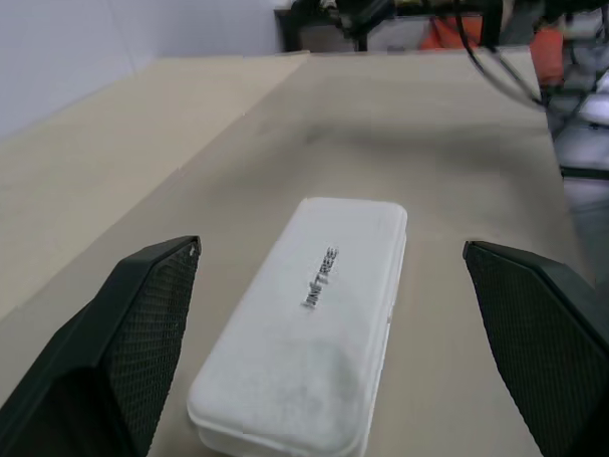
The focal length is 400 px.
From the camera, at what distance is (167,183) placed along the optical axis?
44.0 cm

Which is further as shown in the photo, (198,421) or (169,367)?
(198,421)

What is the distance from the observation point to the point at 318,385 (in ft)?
0.625

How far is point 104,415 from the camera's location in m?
0.061

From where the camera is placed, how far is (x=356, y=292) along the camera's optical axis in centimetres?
23.7

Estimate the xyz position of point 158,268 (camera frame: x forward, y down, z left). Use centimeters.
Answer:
(7.6, 0.8, 2.8)

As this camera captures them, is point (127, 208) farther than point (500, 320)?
Yes

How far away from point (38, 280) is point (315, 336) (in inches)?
10.17

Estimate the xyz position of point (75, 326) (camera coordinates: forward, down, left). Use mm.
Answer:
(62, 15, 36)

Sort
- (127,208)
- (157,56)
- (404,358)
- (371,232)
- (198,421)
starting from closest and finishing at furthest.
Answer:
1. (198,421)
2. (404,358)
3. (371,232)
4. (127,208)
5. (157,56)

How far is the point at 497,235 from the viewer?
299 millimetres

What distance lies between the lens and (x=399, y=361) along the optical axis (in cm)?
22.5

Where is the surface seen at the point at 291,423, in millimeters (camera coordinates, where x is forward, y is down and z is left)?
(177, 87, 6)

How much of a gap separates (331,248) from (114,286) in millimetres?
208

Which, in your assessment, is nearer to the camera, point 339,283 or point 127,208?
point 339,283

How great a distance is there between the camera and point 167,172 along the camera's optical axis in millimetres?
461

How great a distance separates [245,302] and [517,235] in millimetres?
208

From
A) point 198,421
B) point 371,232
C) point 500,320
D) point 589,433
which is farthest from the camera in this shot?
point 371,232

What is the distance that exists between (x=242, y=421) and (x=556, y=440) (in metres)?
0.143

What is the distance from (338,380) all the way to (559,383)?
0.135 m

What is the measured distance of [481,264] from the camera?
0.095 meters

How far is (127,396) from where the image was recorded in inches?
2.48
